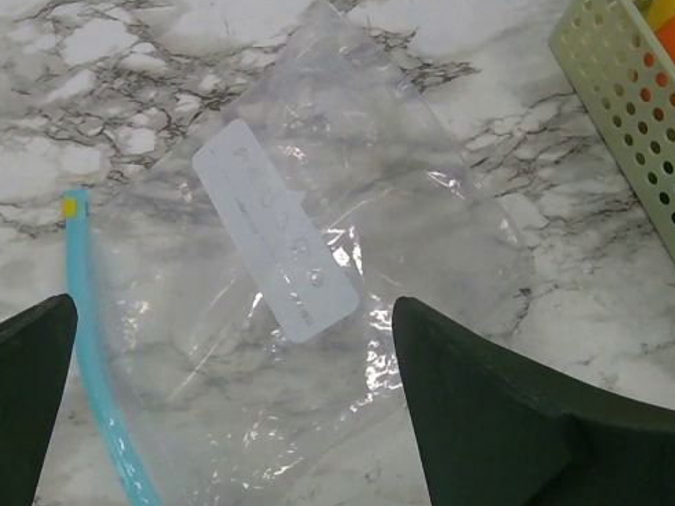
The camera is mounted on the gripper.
Input: fingers to the light blue zipper at 113,436 how far
In centimetres, please.
Output: 15.5 centimeters
Input: Give the lateral move that would center the gripper on the perforated basket at 635,95. In centimetres, please.
Output: Right: 24.7 centimeters
Input: What forward advance puts the fingertips level with the perforated basket at 635,95, in centimetres?
Output: 20.5 centimeters
